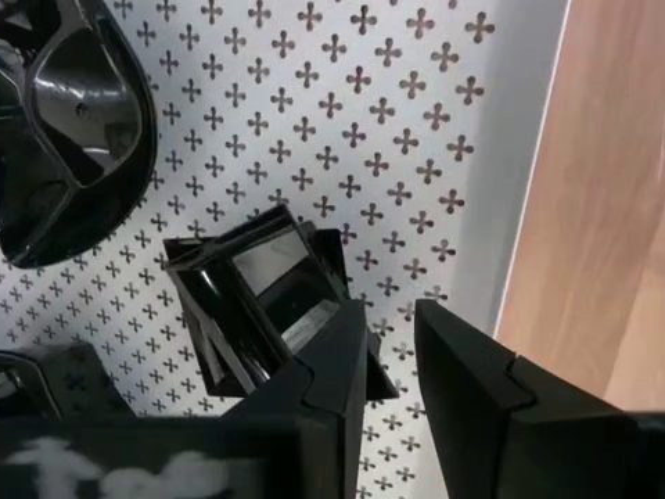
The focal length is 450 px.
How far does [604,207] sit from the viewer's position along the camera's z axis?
12.3 cm

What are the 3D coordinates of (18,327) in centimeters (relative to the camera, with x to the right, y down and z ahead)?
(-14.7, 3.7, 21.9)

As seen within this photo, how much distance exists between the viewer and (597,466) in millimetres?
42

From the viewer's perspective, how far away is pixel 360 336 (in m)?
0.085

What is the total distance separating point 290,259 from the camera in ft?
0.463

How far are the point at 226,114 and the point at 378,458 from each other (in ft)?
0.458

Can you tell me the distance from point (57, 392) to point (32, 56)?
0.436ft

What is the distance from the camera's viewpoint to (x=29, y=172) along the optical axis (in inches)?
5.56

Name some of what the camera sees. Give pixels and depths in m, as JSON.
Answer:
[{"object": "white perforated tray", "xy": [373, 125], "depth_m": 0.135}, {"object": "rounder glossy plate", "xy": [54, 125], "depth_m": 0.135}]

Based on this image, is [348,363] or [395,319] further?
[395,319]

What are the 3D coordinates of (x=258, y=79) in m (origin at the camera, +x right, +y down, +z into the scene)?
(-0.023, -0.053, 0.141)

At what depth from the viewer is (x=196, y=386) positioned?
0.195 m

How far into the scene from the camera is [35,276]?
0.203 meters

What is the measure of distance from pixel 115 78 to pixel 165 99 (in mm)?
25

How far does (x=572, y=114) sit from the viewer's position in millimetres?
118

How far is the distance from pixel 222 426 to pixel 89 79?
0.127 metres

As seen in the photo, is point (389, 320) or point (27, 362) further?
point (27, 362)

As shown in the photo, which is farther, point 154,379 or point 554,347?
point 154,379
